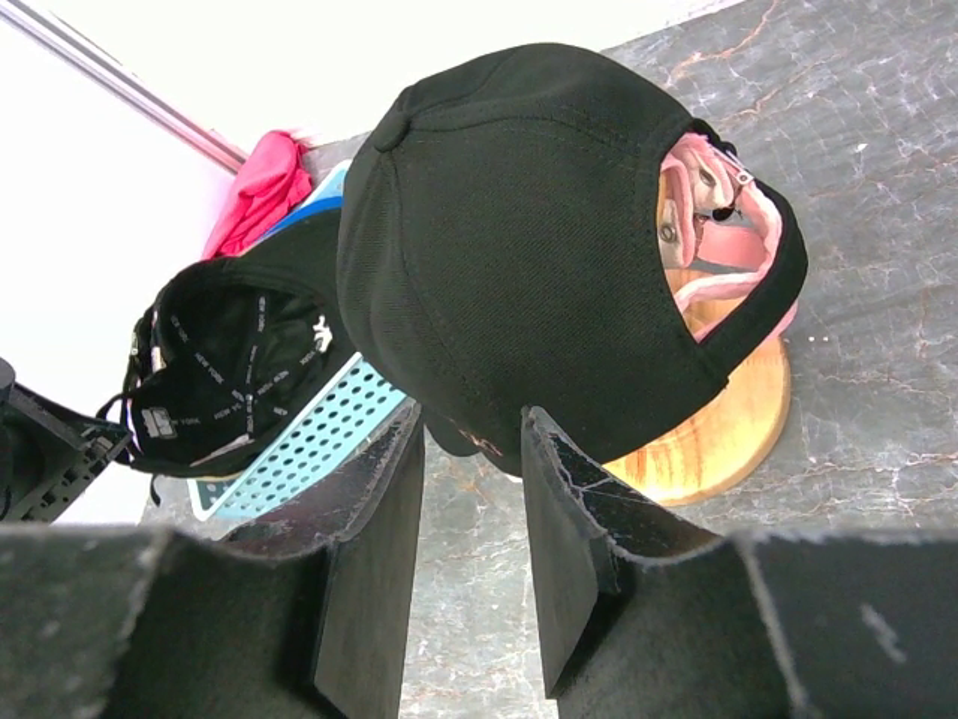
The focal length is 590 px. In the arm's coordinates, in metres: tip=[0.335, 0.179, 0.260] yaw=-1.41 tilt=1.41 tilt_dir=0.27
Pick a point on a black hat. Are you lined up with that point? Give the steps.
Black hat: at (500, 273)
Spot straight below the gripper: (717, 559)
Offset right in the picture ≈ 0.001 m
Offset up in the picture ≈ 0.057 m
Picture right, in the arm's axes = (cos(yaw), sin(yaw)) = (cos(-1.41), sin(-1.41)) = (0.160, -0.987)
Picture up, in the arm's axes = (-sin(yaw), cos(yaw)) = (0.987, 0.160)
Move = offset right × picture right + offset up × picture up = 0.001 × (0.160, -0.987) + 0.057 × (0.987, 0.160) = (0.056, 0.008) m
New position = tip + move = (0.335, 0.179) + (0.056, 0.008) = (0.391, 0.187) m
Distance to move = √(0.056² + 0.008²) = 0.057 m
Lined up (within 0.02 m)? 0.057 ≥ 0.02, so no
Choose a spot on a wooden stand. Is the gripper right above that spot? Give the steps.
Wooden stand: at (713, 450)
Spot straight below the gripper: (717, 559)
Offset right in the picture ≈ 0.014 m
Offset up in the picture ≈ 0.055 m
Picture right, in the arm's axes = (cos(yaw), sin(yaw)) = (cos(-1.41), sin(-1.41)) = (0.160, -0.987)
Picture up, in the arm's axes = (-sin(yaw), cos(yaw)) = (0.987, 0.160)
Move = offset right × picture right + offset up × picture up = 0.014 × (0.160, -0.987) + 0.055 × (0.987, 0.160) = (0.057, -0.005) m
New position = tip + move = (0.335, 0.179) + (0.057, -0.005) = (0.392, 0.174) m
Distance to move = √(0.057² + (-0.005)²) = 0.057 m
Lined up (within 0.02 m)? 0.057 ≥ 0.02, so no
